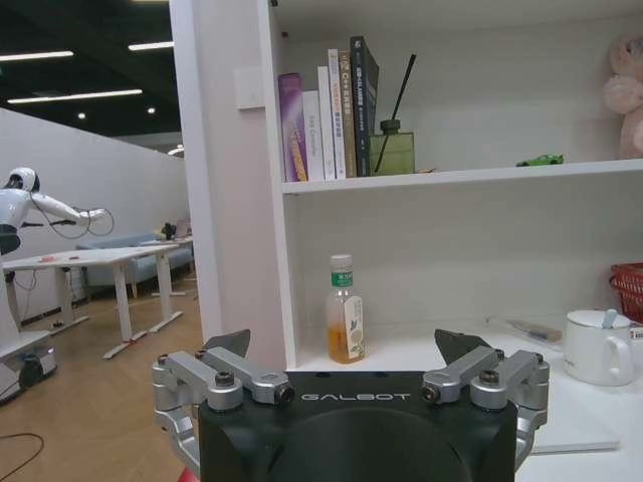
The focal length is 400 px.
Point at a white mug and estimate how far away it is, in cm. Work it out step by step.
Pixel: (597, 335)
Endpoints: (598, 311), (598, 385)
Size in pixels = 385 - 311 = 74 px
Real size ≈ 11.5 cm
Depth = focal length · real size / size in pixels = 400 · 11.5 / 74 = 62.2 cm
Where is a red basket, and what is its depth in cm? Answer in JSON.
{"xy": [626, 280], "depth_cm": 85.0}
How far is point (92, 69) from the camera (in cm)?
620.4
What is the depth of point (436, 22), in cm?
83.0
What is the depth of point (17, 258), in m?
3.71
